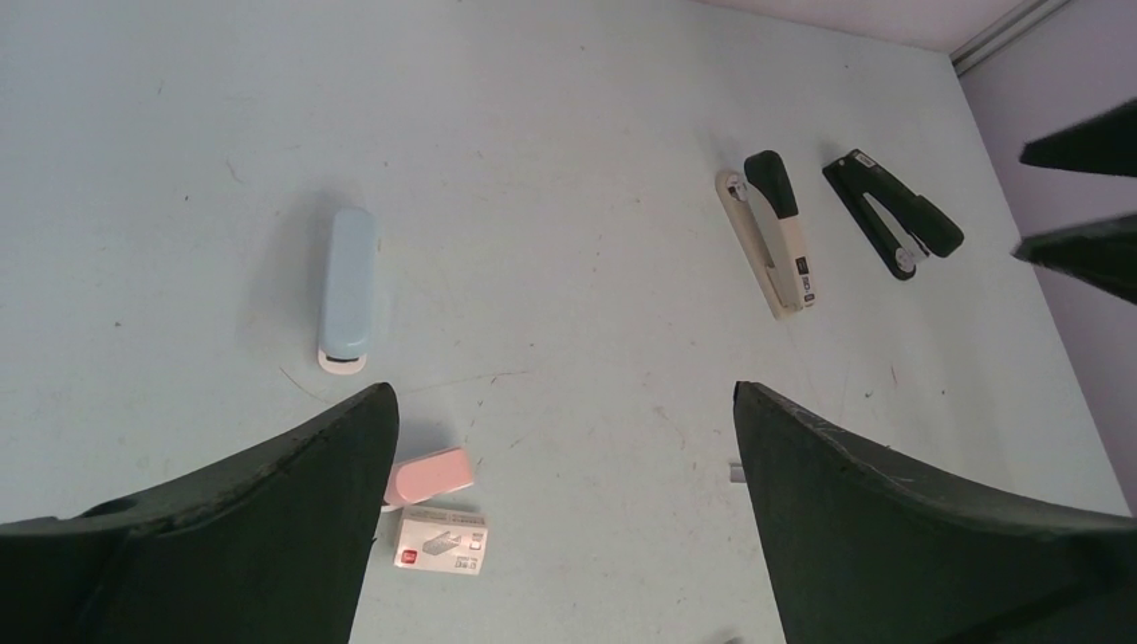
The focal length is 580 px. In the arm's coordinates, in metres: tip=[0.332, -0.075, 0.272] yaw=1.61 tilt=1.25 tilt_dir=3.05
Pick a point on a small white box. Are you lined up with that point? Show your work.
Small white box: pixel (444, 541)
Going straight down, the gripper lands at: (432, 469)
Error right in the picture ≈ 0.013 m
Error up in the picture ≈ -0.041 m
Picture right, in the arm's axes = (cos(yaw), sin(yaw)) = (cos(1.61), sin(1.61)) = (-0.039, 0.999)
Picture up, in the arm's axes = (-sin(yaw), cos(yaw)) = (-0.999, -0.039)
Move = error right × picture right + error up × picture up = 0.013 × (-0.039, 0.999) + (-0.041) × (-0.999, -0.039) = (0.040, 0.015) m
Target = tip + move = (0.332, -0.075) + (0.040, 0.015) = (0.372, -0.060) m
Distance to move = √(0.040² + 0.015²) = 0.043 m
Lined up (within 0.02 m)? 0.043 ≥ 0.02, so no
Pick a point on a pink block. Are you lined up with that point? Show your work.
Pink block: pixel (429, 478)
Going straight down, the gripper lands at: (432, 469)
Error right in the picture ≈ -0.002 m
Error up in the picture ≈ -0.005 m
Picture right, in the arm's axes = (cos(yaw), sin(yaw)) = (cos(1.61), sin(1.61)) = (-0.039, 0.999)
Picture up, in the arm's axes = (-sin(yaw), cos(yaw)) = (-0.999, -0.039)
Move = error right × picture right + error up × picture up = -0.002 × (-0.039, 0.999) + (-0.005) × (-0.999, -0.039) = (0.005, -0.002) m
Target = tip + move = (0.332, -0.075) + (0.005, -0.002) = (0.337, -0.077) m
Distance to move = √(0.005² + (-0.002)²) = 0.005 m
Lined up (within 0.02 m)? 0.005 < 0.02, so yes
